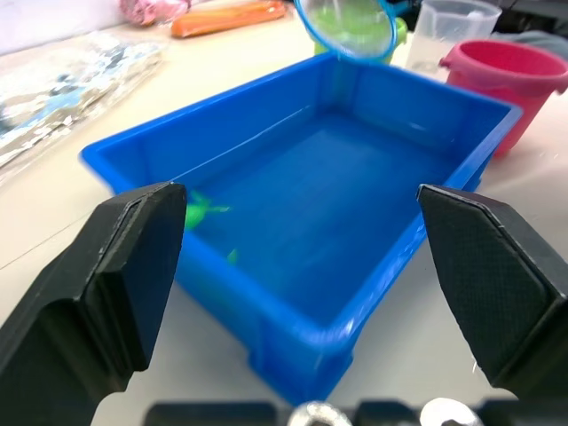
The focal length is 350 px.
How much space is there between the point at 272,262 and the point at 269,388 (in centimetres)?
8.4

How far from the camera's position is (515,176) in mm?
358

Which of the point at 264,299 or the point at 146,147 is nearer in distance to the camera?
the point at 264,299

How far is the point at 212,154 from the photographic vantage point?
29.8 cm

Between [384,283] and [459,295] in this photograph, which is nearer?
[459,295]

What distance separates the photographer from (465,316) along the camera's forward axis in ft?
0.250

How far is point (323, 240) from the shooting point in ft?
0.874

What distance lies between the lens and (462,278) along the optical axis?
0.077 metres

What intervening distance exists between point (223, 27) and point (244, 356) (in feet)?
2.075

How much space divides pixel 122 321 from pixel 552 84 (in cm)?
41.5

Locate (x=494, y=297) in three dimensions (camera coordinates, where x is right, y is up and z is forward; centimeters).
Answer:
(4.1, -1.7, 6.6)

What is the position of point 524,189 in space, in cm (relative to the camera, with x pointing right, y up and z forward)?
(23.9, 2.0, 34.1)

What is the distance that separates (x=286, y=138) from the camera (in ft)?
1.185

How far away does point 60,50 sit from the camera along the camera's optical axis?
526 mm

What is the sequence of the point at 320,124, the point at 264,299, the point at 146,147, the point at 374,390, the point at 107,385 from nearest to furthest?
1. the point at 107,385
2. the point at 264,299
3. the point at 374,390
4. the point at 146,147
5. the point at 320,124

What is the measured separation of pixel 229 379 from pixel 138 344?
14.6 centimetres

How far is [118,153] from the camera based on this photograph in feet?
0.772
